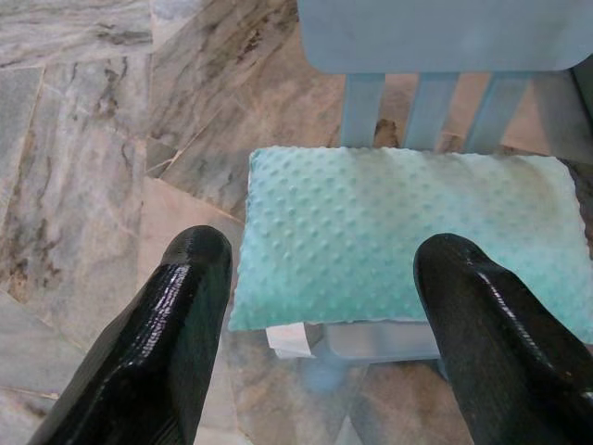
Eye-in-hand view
Operator: Roughly how much farther back than point 548,169 is point 54,95 in mm? Number only.
Robot: 559
Operator: Roughly how much farther back than point 341,157 is point 278,364 in mm? Number only.
Robot: 250
Operator: Roughly how much farther back than point 394,181 is point 227,360 in mm? Number only.
Robot: 275
Operator: What's the distance between point 54,95 and point 548,169 in mm? Number only.
Robot: 1203
